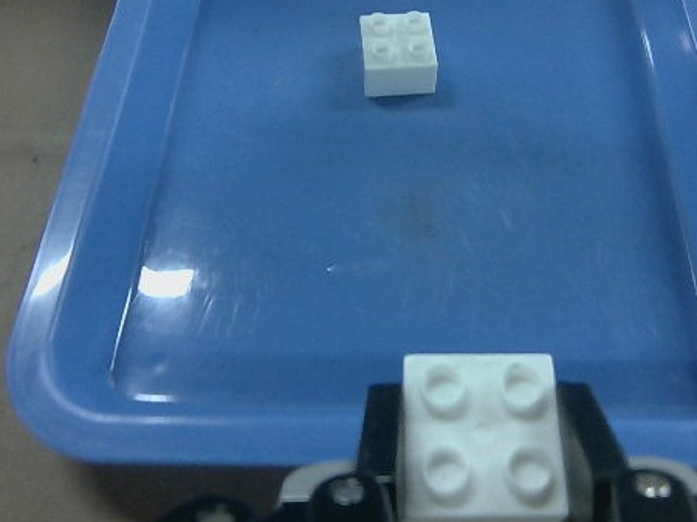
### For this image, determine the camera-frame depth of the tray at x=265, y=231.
28.5 cm

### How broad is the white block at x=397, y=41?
3.1 cm

